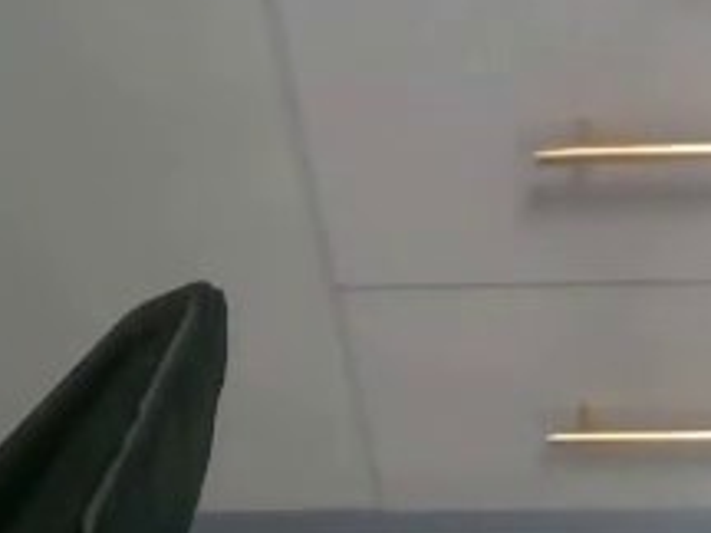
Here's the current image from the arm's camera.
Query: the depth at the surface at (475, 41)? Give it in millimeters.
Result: Looks like 554 millimeters.
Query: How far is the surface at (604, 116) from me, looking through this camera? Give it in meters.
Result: 0.573 meters or so.
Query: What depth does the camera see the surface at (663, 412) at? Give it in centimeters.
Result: Around 72.0 centimeters.
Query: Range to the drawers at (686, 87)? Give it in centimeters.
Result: Roughly 55.3 centimeters.
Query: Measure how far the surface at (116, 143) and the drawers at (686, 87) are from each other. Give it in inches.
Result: Just about 12.2 inches.
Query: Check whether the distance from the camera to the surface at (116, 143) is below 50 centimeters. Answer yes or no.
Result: no
